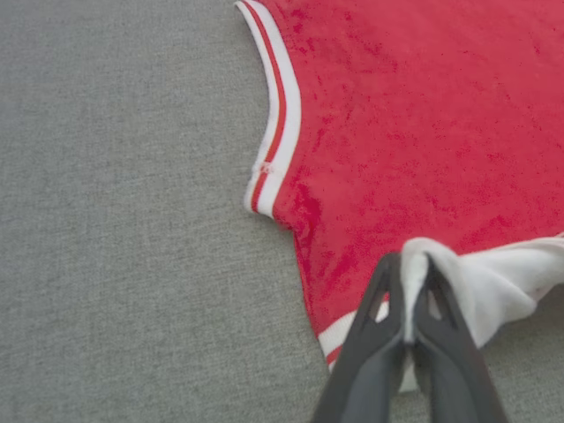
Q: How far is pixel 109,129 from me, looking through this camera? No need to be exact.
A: The camera is 25 cm from pixel 109,129.
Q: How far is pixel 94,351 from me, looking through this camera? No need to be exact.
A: The camera is 18 cm from pixel 94,351.
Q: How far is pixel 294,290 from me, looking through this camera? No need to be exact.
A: The camera is 18 cm from pixel 294,290.
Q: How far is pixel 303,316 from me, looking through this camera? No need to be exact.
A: The camera is 17 cm from pixel 303,316.
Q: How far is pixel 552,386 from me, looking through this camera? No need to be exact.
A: The camera is 14 cm from pixel 552,386.
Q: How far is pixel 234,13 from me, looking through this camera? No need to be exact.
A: The camera is 30 cm from pixel 234,13.
